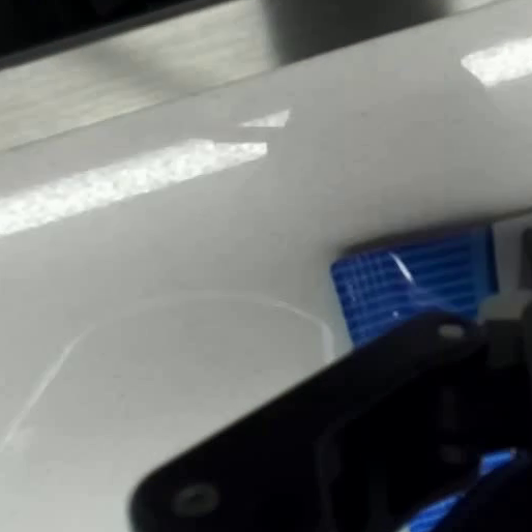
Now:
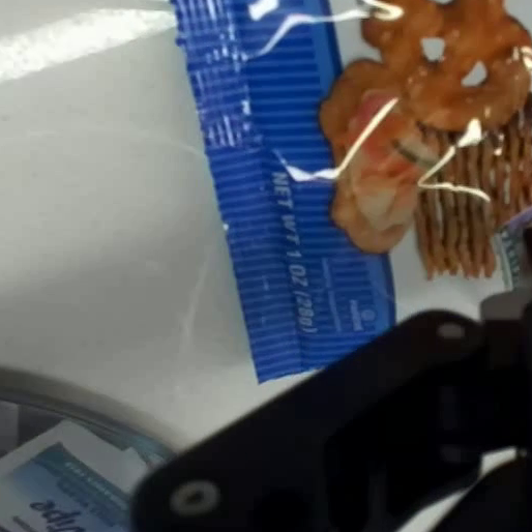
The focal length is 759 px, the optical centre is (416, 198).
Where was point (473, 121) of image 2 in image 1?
out of view
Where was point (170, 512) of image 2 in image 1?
on the gripper
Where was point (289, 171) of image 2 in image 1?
hidden
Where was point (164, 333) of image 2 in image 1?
out of view
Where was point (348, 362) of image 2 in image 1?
on the gripper
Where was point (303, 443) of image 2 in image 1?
on the gripper
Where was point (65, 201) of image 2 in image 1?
hidden
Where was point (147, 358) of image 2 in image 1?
out of view
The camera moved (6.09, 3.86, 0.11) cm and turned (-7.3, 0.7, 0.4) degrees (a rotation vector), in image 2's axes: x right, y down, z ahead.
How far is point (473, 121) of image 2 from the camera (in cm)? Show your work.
Match in image 1: out of view, so can't triangulate
Depth by eye ≈ 18.8 cm
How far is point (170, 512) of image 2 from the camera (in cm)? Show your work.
Match in image 1: it moves with the camera, so can't triangulate
Depth by eye ≈ 8.3 cm
